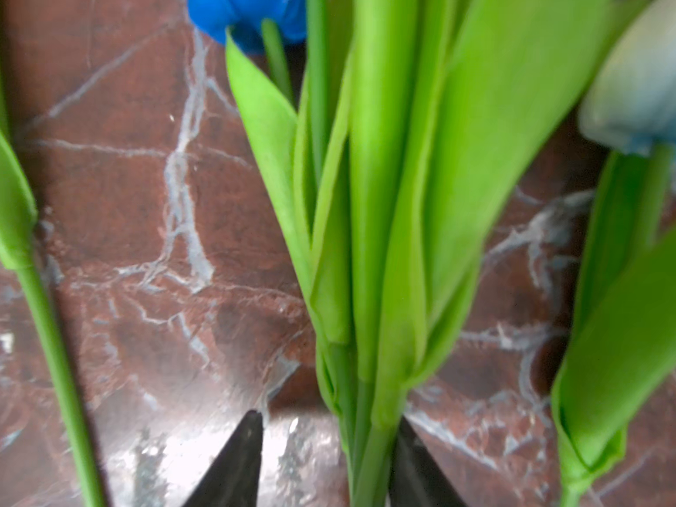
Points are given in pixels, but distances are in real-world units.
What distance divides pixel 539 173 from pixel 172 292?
0.413 ft

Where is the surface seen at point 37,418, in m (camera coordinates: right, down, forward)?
(-0.107, 0.055, 0.097)

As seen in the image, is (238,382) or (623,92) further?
(238,382)

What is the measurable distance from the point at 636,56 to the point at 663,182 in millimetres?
37

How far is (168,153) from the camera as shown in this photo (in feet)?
0.299

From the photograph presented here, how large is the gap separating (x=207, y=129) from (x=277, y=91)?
3.2 centimetres

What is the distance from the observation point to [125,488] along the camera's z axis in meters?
0.101

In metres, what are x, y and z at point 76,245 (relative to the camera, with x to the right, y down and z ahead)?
(-0.087, -0.003, 0.092)

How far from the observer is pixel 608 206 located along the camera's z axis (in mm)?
97

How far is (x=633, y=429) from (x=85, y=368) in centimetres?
19.5

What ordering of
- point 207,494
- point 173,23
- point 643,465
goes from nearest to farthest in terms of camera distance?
point 207,494 < point 173,23 < point 643,465

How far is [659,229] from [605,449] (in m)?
0.069

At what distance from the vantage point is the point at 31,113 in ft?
0.286

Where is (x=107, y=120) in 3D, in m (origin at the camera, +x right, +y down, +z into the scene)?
(-0.073, -0.039, 0.089)

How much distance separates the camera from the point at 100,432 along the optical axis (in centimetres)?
9.9

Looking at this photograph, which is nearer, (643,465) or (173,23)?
(173,23)

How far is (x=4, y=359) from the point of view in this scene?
0.094 m

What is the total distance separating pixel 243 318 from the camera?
0.322 ft

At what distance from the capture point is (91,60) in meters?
0.087

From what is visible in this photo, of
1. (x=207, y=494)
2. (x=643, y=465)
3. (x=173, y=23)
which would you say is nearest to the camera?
(x=207, y=494)

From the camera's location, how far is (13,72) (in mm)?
86

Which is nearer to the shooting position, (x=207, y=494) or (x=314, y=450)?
(x=207, y=494)

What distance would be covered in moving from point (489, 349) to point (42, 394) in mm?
157
